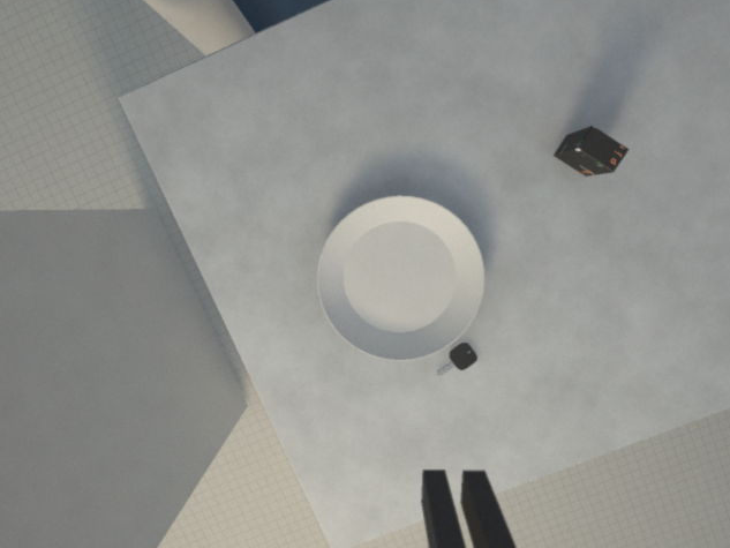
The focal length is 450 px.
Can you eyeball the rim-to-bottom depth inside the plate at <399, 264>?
0.017 m
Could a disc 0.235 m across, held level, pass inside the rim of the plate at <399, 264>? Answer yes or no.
no
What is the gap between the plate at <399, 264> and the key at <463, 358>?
0.024 m
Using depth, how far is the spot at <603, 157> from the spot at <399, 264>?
0.208 m
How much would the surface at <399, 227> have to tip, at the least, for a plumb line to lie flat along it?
89 degrees
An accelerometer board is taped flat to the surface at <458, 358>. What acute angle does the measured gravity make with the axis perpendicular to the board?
1 degree
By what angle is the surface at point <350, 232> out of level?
34 degrees
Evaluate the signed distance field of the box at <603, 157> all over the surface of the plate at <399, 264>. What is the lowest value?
0.112 m
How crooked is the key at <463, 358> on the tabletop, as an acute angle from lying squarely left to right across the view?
37 degrees
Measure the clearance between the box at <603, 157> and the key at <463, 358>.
0.206 m
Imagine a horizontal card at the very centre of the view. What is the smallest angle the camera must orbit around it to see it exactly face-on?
9 degrees
